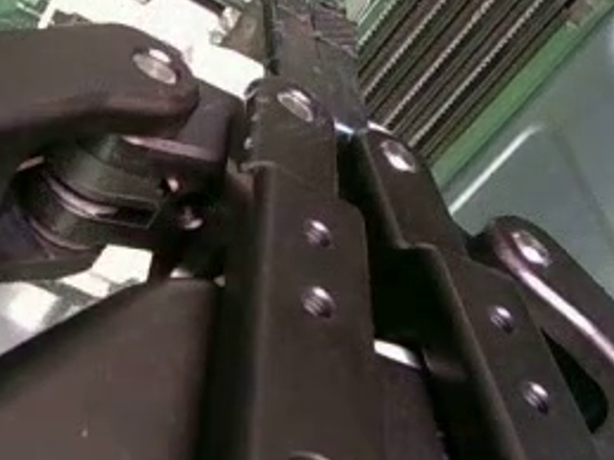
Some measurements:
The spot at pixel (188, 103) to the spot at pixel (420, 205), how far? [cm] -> roughly 3.2 cm
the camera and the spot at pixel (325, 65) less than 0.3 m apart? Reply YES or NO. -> YES
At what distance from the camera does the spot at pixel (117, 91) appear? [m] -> Its depth is about 0.103 m.
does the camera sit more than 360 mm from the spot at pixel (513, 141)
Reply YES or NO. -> NO
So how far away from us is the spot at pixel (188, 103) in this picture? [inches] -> That's 4.4 in.
